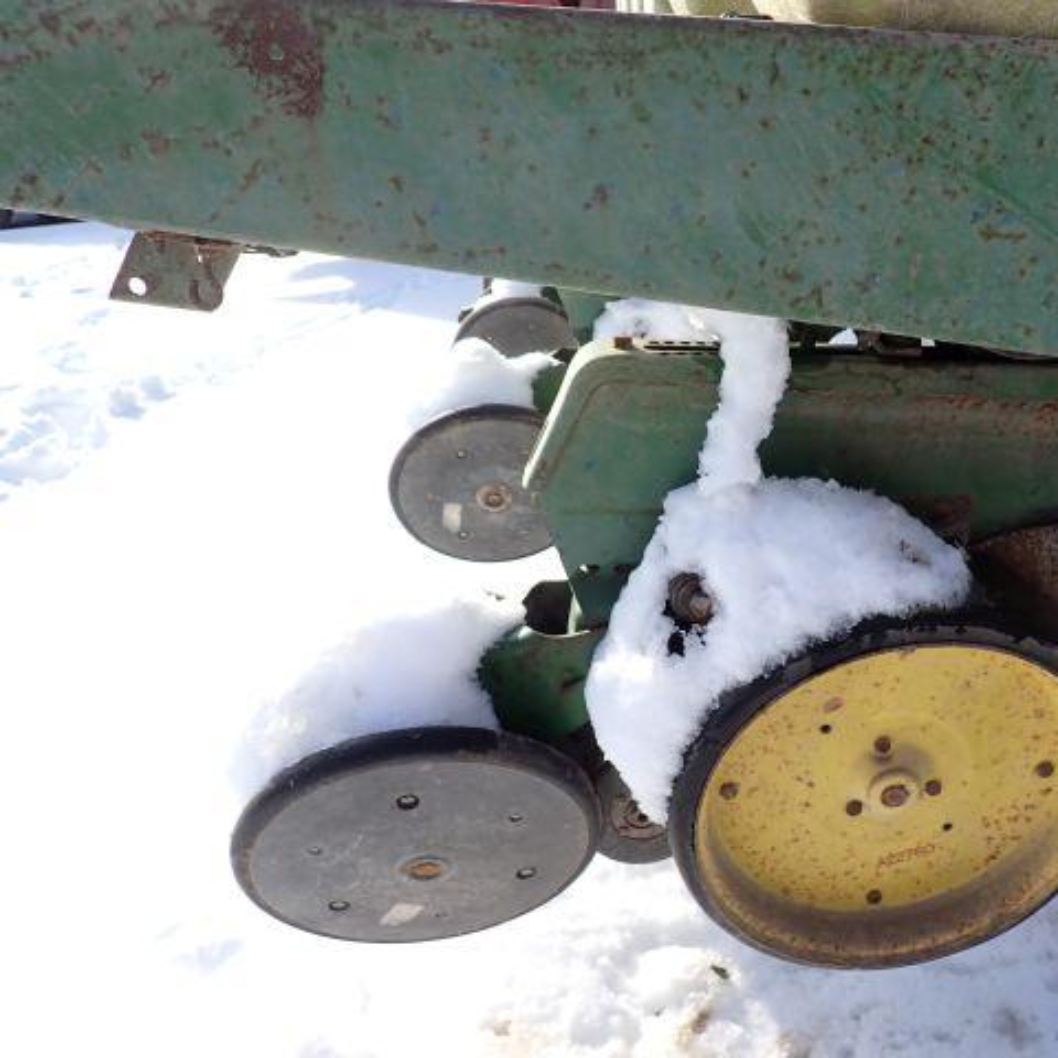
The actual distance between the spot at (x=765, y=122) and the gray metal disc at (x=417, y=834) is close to 2 feet.
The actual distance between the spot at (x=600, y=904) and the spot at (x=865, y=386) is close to 2 feet.
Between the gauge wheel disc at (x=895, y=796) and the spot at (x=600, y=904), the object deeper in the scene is the spot at (x=600, y=904).
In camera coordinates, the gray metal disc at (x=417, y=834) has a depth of 5 feet.
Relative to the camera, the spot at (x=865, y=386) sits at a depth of 5 feet.
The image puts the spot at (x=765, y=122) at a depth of 4 feet.
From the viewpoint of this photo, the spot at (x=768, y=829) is 5 feet away.
